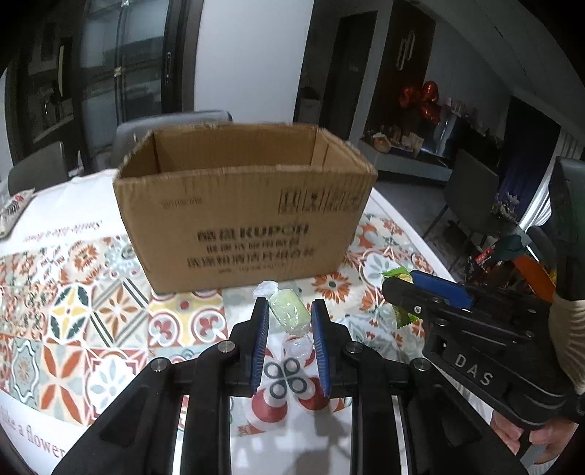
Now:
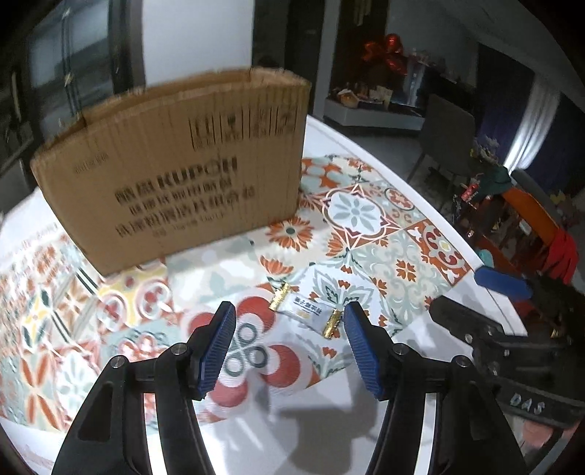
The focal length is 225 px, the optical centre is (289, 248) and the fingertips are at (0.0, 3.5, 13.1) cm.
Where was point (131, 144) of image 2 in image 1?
[227, 197]
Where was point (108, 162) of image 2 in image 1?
[199, 205]
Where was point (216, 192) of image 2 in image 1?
[284, 247]
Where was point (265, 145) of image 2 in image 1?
[333, 218]
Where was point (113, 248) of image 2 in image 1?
[176, 273]
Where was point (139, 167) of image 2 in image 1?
[227, 217]
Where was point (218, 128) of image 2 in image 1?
[302, 200]
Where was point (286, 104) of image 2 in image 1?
[357, 189]
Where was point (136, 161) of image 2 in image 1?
[226, 211]
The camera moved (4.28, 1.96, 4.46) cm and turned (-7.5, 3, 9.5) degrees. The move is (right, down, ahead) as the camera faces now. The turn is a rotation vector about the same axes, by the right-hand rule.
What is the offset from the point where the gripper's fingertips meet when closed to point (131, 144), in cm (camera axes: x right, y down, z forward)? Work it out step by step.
Match in image 1: (227, 197)
Lens distortion: too large to triangulate
Estimated depth ≈ 11.2 cm
Right of the camera ≈ -10.6 cm
Down from the camera ≈ -7.0 cm
Offset = (right, down, depth) - fingertips = (-10.6, -7.0, 11.2) - (0.0, 3.5, 13.1) = (-10.6, -10.5, -1.9) cm
Between the fingers? no
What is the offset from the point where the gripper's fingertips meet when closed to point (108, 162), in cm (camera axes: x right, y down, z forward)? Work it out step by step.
Match in image 1: (199, 205)
Lens distortion: too large to triangulate
Estimated depth ≈ 11.1 cm
Right of the camera ≈ -12.8 cm
Down from the camera ≈ -6.1 cm
Offset = (right, down, depth) - fingertips = (-12.8, -6.1, 11.1) - (0.0, 3.5, 13.1) = (-12.8, -9.6, -2.0) cm
Between the fingers? no
